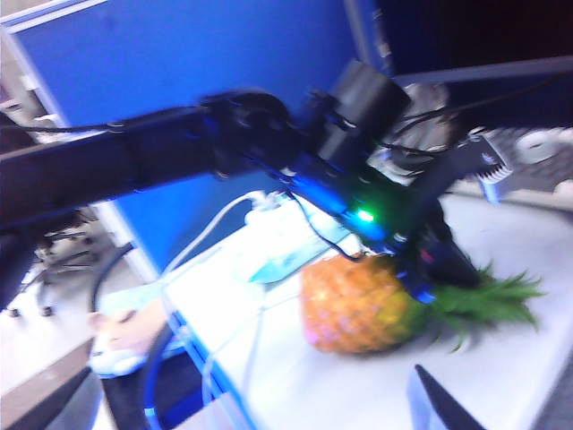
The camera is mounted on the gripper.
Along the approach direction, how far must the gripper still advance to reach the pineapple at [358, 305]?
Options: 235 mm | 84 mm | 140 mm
235 mm
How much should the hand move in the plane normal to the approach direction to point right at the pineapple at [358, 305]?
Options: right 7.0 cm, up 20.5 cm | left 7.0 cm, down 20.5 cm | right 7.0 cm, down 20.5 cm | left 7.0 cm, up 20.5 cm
right 7.0 cm, down 20.5 cm
